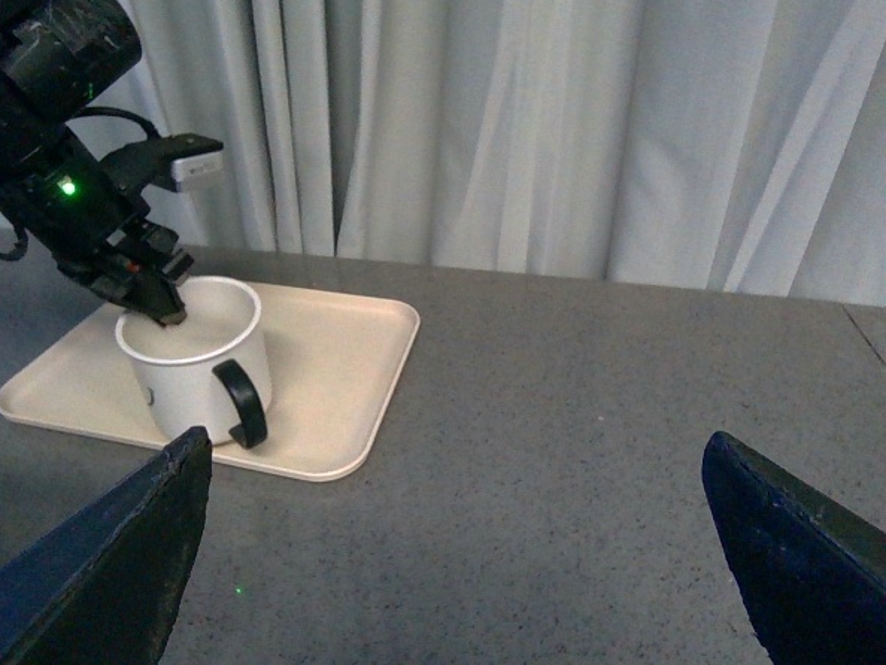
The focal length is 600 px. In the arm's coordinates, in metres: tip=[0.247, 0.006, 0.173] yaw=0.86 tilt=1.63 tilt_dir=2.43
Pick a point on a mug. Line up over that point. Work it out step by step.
Mug: pixel (202, 367)
Where the gripper would land: below the image
Gap right in the image ~ -0.144 m
Gap up in the image ~ 0.242 m
Image right, in the arm's axes = (cos(yaw), sin(yaw)) = (cos(0.86), sin(0.86)) = (0.652, 0.758)
Image up, in the arm's axes = (-sin(yaw), cos(yaw)) = (-0.758, 0.652)
Move = gap right * image right + gap up * image up = -0.144 * (0.652, 0.758) + 0.242 * (-0.758, 0.652) = (-0.277, 0.049) m
New position = tip + move = (0.247, 0.006) + (-0.277, 0.049) = (-0.030, 0.055) m
Length of the move = sqrt((-0.277)**2 + 0.049**2) = 0.281 m
Already lined up (within 0.02 m)? 0.281 >= 0.02, so no
